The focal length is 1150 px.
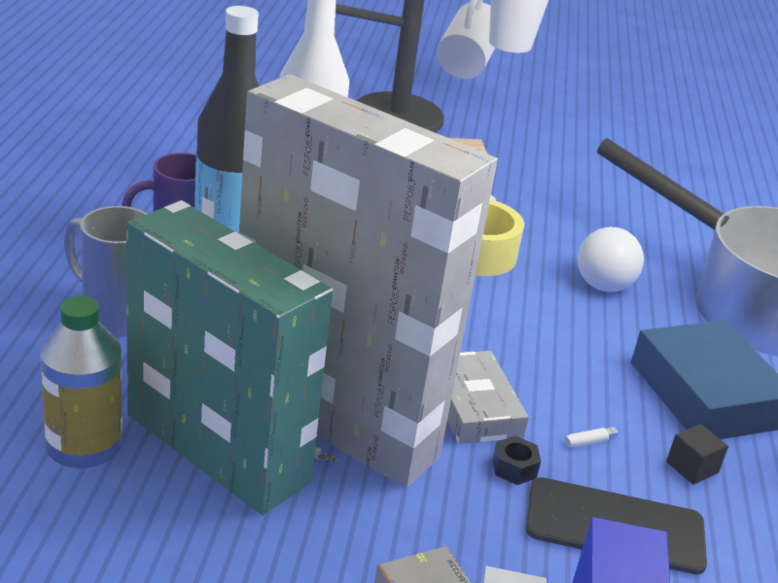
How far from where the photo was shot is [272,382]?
2.879 ft

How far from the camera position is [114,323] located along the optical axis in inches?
44.27

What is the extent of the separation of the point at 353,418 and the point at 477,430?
0.411 ft

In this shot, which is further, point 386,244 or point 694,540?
point 694,540

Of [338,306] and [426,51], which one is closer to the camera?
[338,306]

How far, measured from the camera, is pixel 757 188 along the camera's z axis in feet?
5.219

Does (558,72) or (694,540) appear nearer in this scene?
(694,540)

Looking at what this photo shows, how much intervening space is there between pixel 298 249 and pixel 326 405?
0.150 metres

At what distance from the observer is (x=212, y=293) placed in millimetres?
887

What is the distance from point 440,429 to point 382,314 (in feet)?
0.457

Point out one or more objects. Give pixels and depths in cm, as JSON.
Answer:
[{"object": "box", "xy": [225, 353], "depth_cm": 90.4}, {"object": "phone", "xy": [575, 507], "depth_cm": 99.7}]

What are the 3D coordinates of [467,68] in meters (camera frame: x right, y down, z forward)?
(0.116, -0.330, 1.698)

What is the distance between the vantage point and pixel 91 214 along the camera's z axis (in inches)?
43.87

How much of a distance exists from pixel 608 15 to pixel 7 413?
4.845 feet

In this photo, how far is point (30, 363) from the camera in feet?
3.553

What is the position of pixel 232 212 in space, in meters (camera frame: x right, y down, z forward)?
(-0.157, -0.080, 1.156)

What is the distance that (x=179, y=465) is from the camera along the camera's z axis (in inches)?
39.07

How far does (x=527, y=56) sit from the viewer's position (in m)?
1.904
